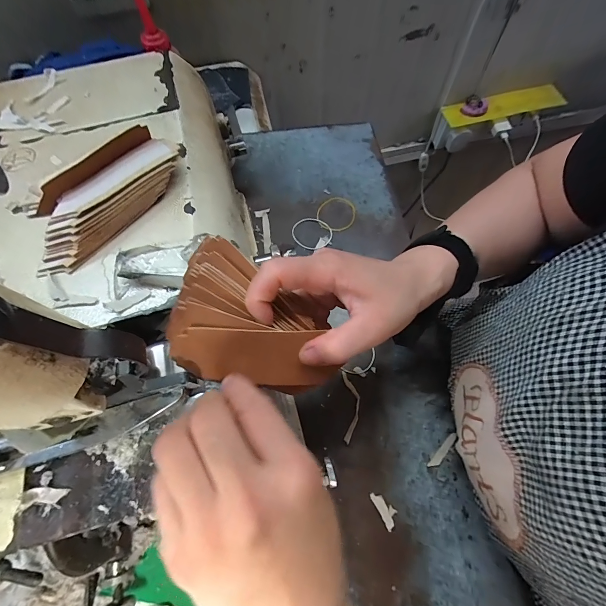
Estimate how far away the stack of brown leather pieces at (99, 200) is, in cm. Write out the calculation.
Edges: (39, 267), (179, 154)
Physical span: about 14.6 cm
Apparent span = sqrt((179 - 39)^2 + (267 - 154)^2) = 180 px
Focal length: about 320 px
Distance = focal length * physical span / apparent span = 320 * 14.6 / 180 = 26.0 cm
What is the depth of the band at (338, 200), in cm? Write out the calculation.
Edges: (316, 214), (356, 213)
Physical span: about 5.6 cm
Apparent span = sqrt((356 - 316)^2 + (214 - 213)^2) = 40 px
Distance = focal length * physical span / apparent span = 320 * 5.6 / 40 = 44.8 cm
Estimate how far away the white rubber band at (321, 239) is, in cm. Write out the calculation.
Edges: (291, 234), (333, 234)
Physical span: about 5.6 cm
Apparent span = 333 - 291 = 42 px
Distance = focal length * physical span / apparent span = 320 * 5.6 / 42 = 42.7 cm
